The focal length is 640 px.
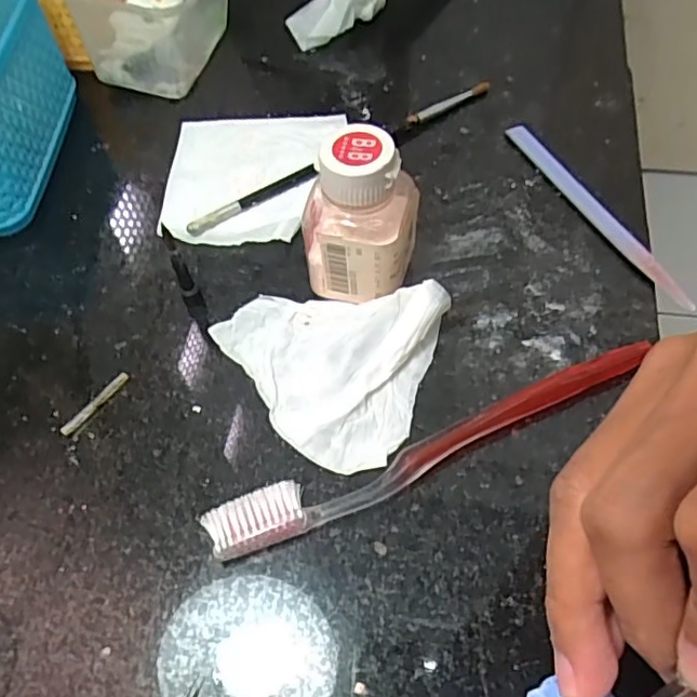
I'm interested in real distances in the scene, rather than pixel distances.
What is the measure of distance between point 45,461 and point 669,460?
0.744 ft

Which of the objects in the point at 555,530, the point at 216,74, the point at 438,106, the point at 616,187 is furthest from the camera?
the point at 216,74

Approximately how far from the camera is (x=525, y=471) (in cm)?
24.4

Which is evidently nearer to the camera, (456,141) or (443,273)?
(443,273)

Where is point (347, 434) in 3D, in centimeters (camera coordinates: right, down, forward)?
(0.0, 3.6, 25.4)

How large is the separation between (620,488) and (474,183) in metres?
0.223

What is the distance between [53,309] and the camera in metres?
0.300

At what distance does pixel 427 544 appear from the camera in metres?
0.230

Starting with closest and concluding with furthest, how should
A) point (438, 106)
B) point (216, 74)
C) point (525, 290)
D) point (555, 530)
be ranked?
point (555, 530) → point (525, 290) → point (438, 106) → point (216, 74)

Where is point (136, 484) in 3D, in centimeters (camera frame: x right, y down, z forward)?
(-8.4, 5.5, 24.8)

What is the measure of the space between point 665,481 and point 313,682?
0.435 feet

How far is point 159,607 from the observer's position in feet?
0.723

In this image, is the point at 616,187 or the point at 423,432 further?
the point at 616,187

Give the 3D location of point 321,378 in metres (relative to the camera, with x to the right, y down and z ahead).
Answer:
(-0.011, 0.014, 0.266)

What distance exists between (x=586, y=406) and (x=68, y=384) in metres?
0.219

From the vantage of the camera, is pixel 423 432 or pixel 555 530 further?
pixel 423 432

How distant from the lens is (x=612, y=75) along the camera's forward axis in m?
0.375

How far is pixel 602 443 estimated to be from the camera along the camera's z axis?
0.528ft

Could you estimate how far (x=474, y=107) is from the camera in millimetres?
368

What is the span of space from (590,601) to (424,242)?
0.196 metres

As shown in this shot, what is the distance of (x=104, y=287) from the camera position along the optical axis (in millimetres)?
306

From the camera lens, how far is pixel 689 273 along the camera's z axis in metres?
1.570

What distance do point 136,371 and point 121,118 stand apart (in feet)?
0.604
